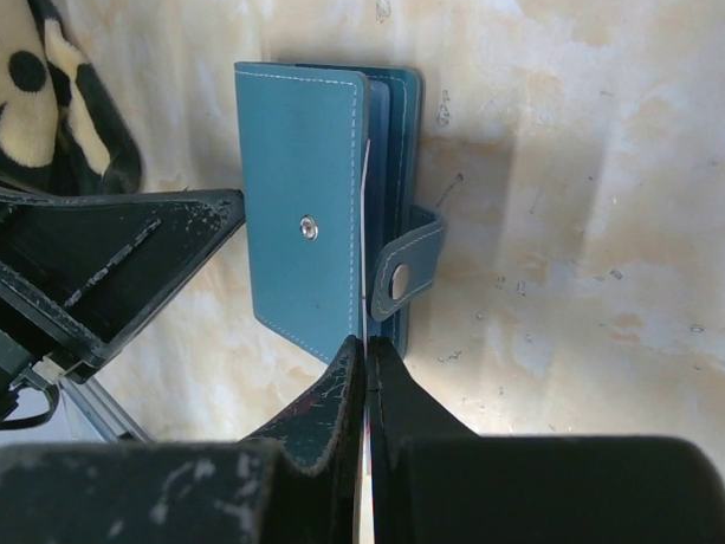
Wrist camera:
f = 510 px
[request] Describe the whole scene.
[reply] A blue stitched wallet or card holder with a snap fastening lies on a mottled cream and tan surface. Black gripper fingers reach in from the bottom edge, and another worn black tapered part comes in from the left. A dark and cream fuzzy item is partly visible in the top left corner.
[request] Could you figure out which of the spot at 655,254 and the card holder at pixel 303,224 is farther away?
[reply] the card holder at pixel 303,224
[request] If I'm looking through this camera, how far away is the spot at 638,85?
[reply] 11.4 centimeters
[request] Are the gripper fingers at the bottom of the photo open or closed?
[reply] The gripper fingers at the bottom are closed together.
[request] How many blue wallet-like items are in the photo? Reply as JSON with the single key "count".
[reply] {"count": 1}
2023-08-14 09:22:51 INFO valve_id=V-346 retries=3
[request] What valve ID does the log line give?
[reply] V-346
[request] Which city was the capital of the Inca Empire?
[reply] Cusco
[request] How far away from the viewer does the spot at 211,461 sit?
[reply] 3.3 centimeters
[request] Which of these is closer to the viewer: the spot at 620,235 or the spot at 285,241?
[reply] the spot at 620,235
